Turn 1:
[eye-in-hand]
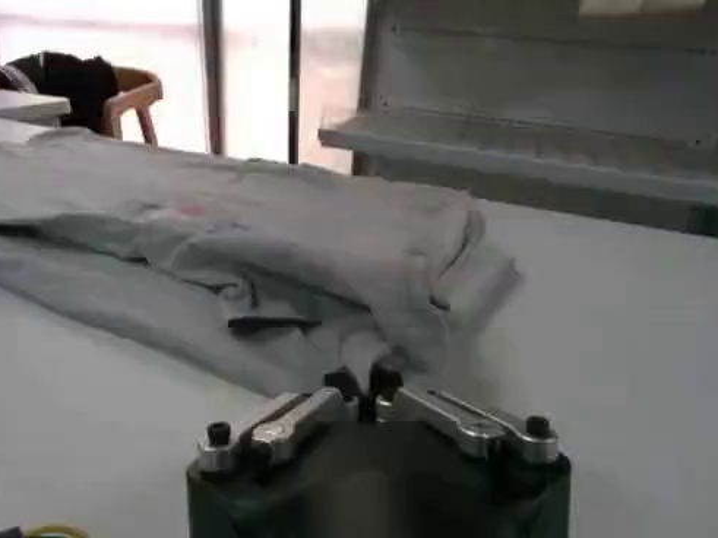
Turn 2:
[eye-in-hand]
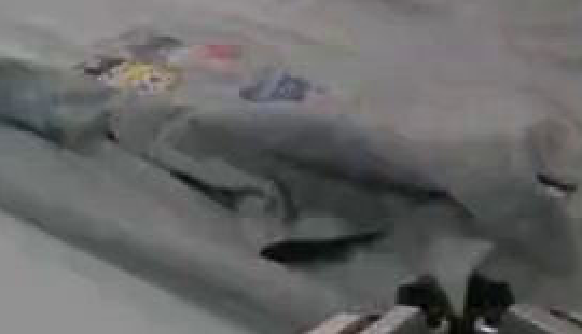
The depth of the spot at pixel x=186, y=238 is 282 millimetres.
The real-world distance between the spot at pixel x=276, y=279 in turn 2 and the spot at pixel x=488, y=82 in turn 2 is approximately 185 millimetres.
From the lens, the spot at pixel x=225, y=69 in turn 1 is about 1801 millimetres away.
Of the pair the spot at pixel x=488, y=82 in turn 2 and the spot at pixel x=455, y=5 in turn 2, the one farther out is the spot at pixel x=455, y=5 in turn 2.
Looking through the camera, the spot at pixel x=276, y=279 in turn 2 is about 250 millimetres away.
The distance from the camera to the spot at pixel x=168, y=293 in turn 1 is 293 millimetres.
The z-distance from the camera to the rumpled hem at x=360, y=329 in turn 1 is 270 millimetres.
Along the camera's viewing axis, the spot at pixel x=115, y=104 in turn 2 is 339 millimetres out.
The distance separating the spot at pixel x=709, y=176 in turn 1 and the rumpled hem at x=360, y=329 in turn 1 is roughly 996 millimetres.
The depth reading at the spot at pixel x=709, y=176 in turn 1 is 957 millimetres.
